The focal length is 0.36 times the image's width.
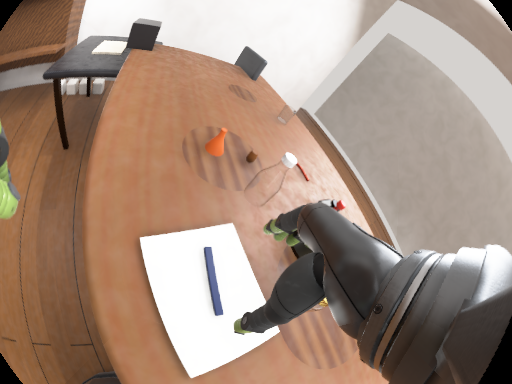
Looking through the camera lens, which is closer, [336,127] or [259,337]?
[259,337]

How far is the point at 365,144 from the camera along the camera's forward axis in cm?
367.9

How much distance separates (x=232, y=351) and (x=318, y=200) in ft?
1.868

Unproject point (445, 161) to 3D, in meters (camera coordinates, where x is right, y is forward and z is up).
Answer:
(3.835, 2.206, 0.617)

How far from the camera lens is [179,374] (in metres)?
0.168

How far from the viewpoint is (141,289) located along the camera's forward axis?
8.97 inches

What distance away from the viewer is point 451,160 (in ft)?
6.853

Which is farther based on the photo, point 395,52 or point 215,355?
point 395,52

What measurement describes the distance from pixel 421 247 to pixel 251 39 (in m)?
4.853

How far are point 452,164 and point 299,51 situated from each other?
11.904ft

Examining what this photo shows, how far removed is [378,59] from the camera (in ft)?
9.692

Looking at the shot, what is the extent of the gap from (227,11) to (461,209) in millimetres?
5034

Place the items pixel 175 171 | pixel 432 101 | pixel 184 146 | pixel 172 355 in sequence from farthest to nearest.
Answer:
pixel 432 101 → pixel 184 146 → pixel 175 171 → pixel 172 355

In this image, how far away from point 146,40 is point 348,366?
164.7cm

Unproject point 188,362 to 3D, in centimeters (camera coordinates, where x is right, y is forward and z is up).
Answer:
(-10.7, 18.4, -27.1)

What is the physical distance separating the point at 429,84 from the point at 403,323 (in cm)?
491.0

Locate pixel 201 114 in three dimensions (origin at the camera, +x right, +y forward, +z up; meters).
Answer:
(-0.192, 0.581, 0.272)

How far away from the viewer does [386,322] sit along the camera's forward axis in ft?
0.127

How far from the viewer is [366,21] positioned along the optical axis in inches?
62.72

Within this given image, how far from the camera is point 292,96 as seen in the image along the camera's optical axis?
2.801 m

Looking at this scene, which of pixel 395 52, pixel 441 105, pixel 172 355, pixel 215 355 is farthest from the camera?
pixel 395 52

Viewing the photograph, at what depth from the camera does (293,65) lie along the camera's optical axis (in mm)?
2225
